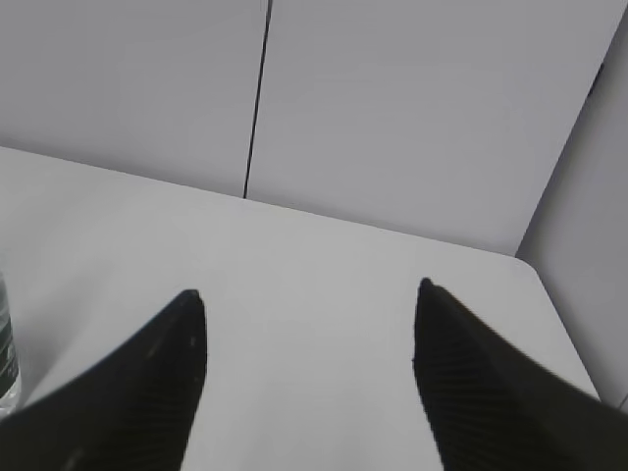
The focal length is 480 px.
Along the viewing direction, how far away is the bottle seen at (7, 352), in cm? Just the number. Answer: 31.0
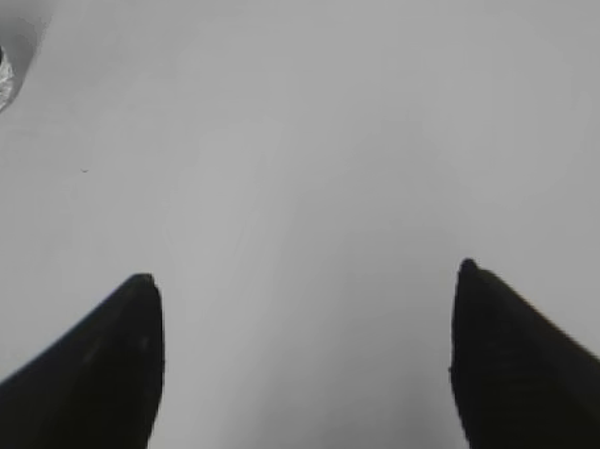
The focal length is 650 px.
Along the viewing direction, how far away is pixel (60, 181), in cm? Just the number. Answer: 39.3
